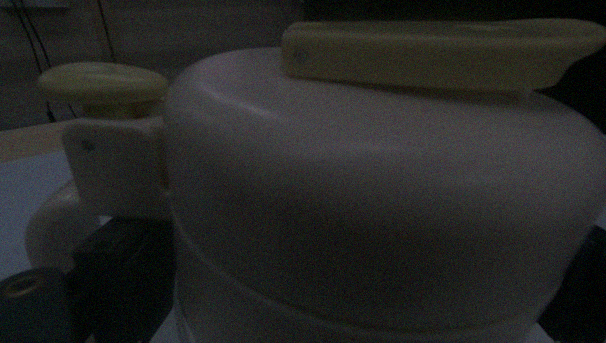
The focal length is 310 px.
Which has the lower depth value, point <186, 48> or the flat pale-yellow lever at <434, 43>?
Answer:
the flat pale-yellow lever at <434, 43>
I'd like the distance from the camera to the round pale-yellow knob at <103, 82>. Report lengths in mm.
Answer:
about 63 mm
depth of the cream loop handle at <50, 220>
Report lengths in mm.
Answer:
about 77 mm
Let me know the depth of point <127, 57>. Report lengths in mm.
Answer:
about 1209 mm
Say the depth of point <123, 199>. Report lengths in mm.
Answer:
about 71 mm
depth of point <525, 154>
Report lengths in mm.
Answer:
about 45 mm
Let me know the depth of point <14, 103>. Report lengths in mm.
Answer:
about 1058 mm
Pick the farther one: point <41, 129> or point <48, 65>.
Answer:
point <48, 65>
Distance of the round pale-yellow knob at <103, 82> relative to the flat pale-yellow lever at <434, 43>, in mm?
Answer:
about 64 mm
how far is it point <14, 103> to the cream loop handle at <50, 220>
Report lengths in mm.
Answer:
about 1370 mm
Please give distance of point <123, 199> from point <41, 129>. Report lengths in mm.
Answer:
about 335 mm
